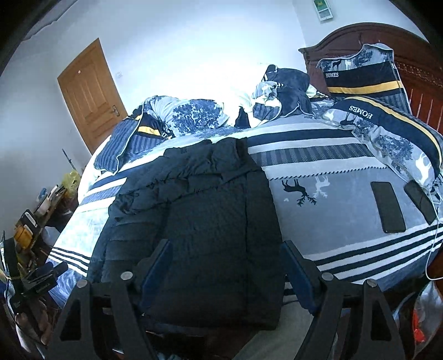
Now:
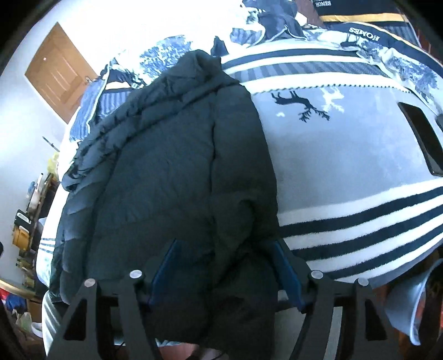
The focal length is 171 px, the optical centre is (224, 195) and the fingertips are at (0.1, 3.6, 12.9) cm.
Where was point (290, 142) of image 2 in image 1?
[290, 220]
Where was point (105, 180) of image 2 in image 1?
[159, 223]
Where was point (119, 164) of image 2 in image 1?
[173, 214]
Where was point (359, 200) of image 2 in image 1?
[325, 252]
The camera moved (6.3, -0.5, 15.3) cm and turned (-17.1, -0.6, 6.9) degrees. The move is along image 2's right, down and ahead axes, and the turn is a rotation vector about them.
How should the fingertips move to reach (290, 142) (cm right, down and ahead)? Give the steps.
Match in image 1: (290, 220)
Lens distortion: too large to triangulate
Estimated depth ≈ 19.4 cm
Right of the camera ≈ 8.1 cm
Down from the camera ≈ -6.6 cm
Offset = (right, down, depth) - fingertips = (8.1, -6.6, 19.4) - (0.1, 3.6, 12.9) = (8.0, -10.2, 6.5) cm
Would the fingertips close on that exact spot? no
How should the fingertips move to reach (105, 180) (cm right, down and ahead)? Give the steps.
Match in image 1: (159, 223)
Lens distortion: too large to triangulate
Estimated depth ≈ 25.8 cm
Right of the camera ≈ -22.0 cm
Down from the camera ≈ -2.9 cm
Offset = (right, down, depth) - fingertips = (-22.0, -2.9, 25.8) - (0.1, 3.6, 12.9) = (-22.1, -6.5, 12.9) cm
Would the fingertips close on that exact spot? no
